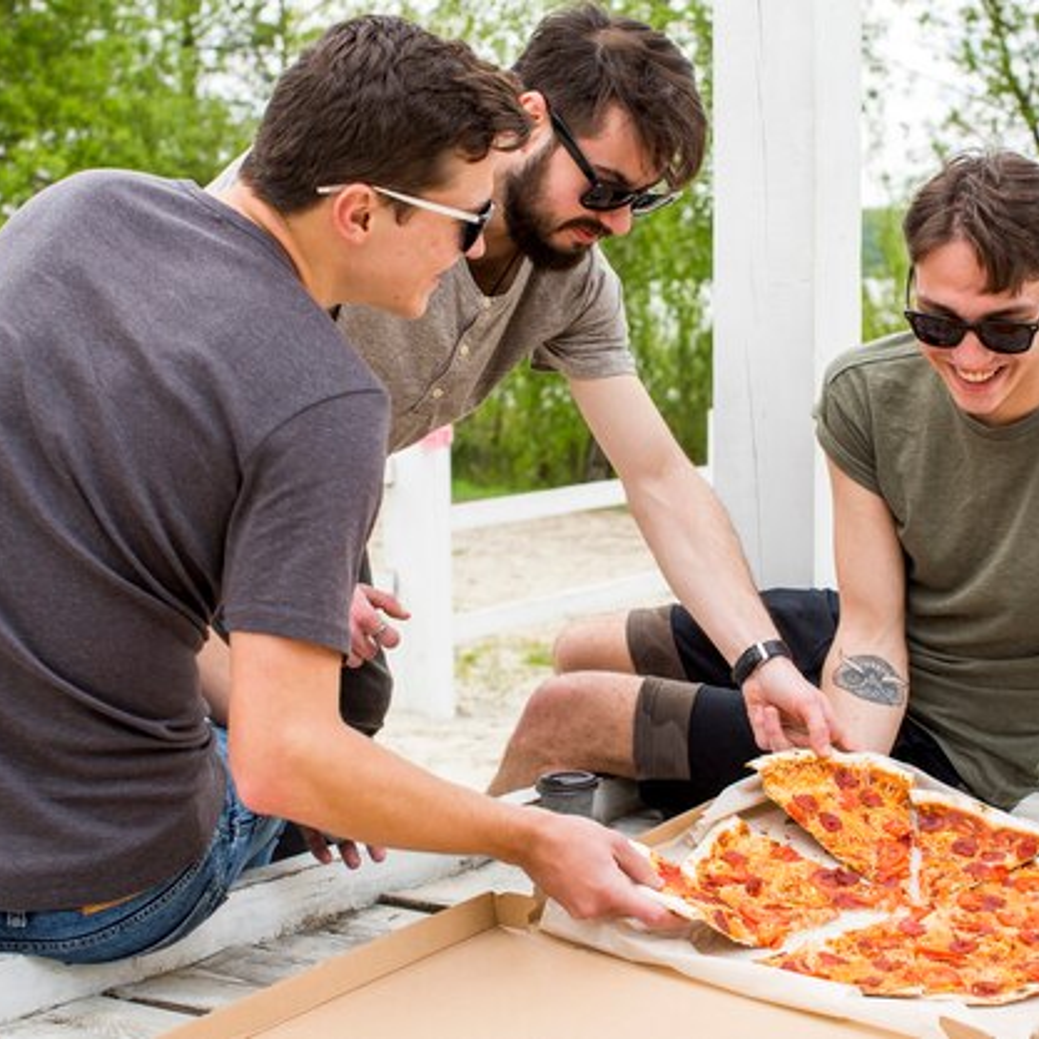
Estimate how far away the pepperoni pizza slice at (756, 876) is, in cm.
282.0
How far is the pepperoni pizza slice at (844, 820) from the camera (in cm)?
304.1
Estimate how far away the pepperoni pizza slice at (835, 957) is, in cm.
248.2
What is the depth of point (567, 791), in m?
3.180
